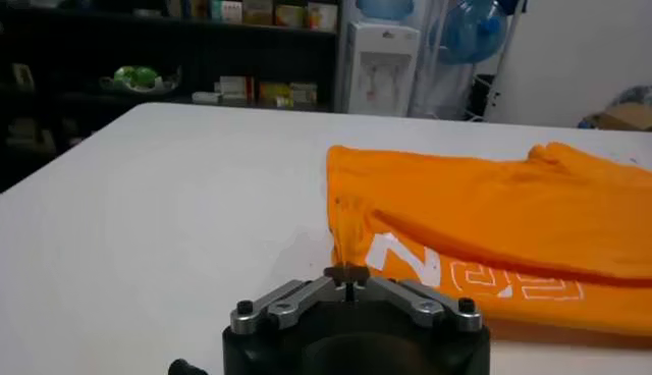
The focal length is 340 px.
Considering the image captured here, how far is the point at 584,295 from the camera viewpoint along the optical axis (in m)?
0.282

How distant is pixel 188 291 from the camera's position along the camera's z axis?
0.260 m

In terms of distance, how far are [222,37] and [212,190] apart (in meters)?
1.645

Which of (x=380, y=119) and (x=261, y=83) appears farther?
(x=261, y=83)

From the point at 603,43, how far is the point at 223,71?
215.0 cm

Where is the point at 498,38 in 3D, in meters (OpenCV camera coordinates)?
(0.737, -0.651, 1.432)

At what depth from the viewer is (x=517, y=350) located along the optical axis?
0.776 ft

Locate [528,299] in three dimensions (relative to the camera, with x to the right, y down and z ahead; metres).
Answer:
(0.164, 0.090, 0.273)

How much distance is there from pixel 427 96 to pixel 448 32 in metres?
0.513

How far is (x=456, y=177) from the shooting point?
44.4 centimetres

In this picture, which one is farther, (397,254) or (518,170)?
(518,170)

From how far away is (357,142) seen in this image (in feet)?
1.751

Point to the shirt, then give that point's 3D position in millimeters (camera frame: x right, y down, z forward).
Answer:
(489, 215), at (184, 30, 381)

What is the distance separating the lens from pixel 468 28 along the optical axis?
1.433 meters

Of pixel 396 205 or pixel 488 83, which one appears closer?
pixel 396 205

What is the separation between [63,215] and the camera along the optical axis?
0.325 metres

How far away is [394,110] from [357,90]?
0.224m

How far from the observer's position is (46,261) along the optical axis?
0.898 feet
